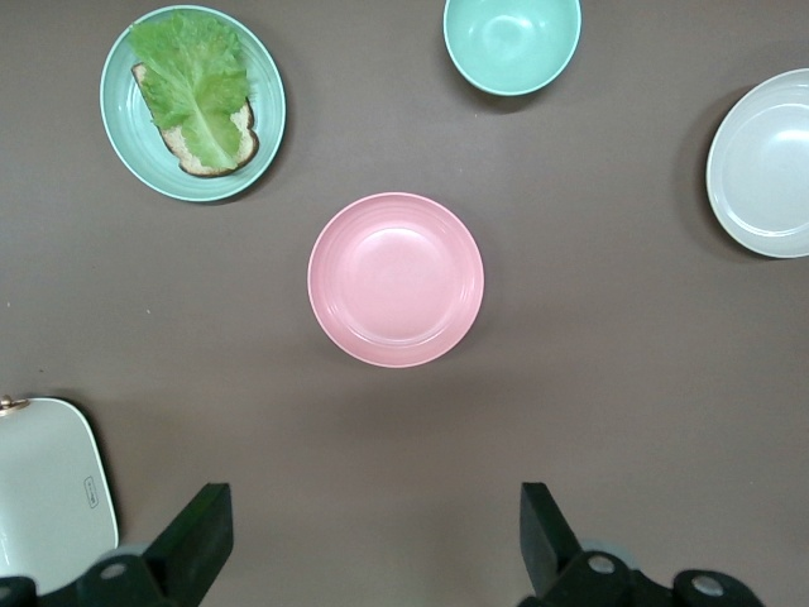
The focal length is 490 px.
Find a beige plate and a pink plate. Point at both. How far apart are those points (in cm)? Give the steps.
Beige plate: at (764, 163), depth: about 52.9 cm
Pink plate: at (396, 280), depth: about 57.0 cm
Offset in the image plane: about 42.1 cm
Depth offset = 57.0 - 52.9 = 4.1 cm
Distance = sqrt(offset in the image plane^2 + depth offset^2) = sqrt(42.1^2 + 4.1^2) = 42.3 cm
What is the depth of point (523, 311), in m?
0.58
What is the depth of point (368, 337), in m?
0.57
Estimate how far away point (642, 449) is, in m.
0.60
